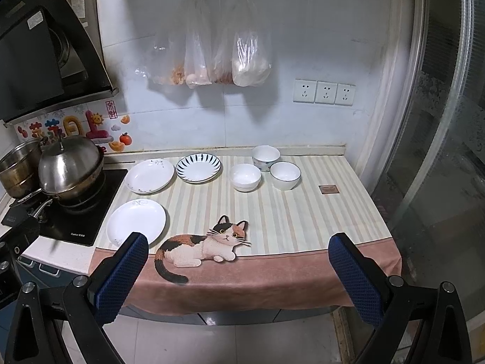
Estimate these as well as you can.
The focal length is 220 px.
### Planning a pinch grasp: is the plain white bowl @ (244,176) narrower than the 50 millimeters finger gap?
no

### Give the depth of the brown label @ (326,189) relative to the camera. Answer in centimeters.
76.8 centimeters

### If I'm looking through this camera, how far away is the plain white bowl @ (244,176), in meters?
0.804 meters

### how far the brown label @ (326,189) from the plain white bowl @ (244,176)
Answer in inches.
12.3 inches

